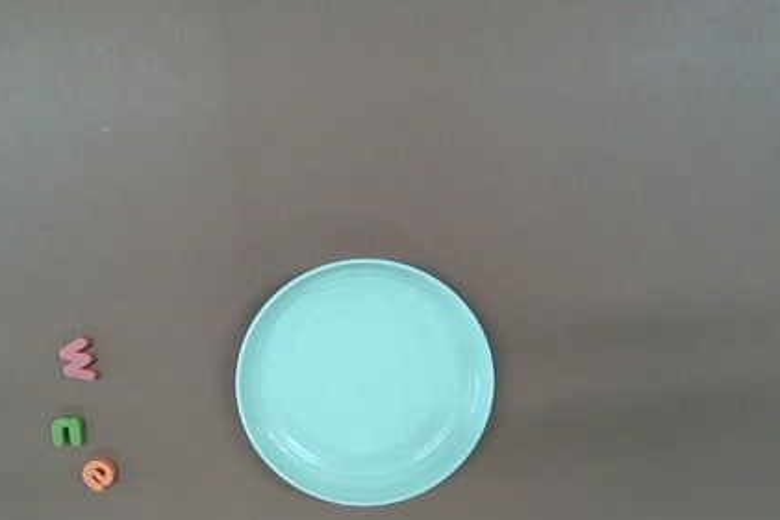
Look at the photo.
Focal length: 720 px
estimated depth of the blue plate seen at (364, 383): 57.1 centimeters
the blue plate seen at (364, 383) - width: 19.8 centimeters
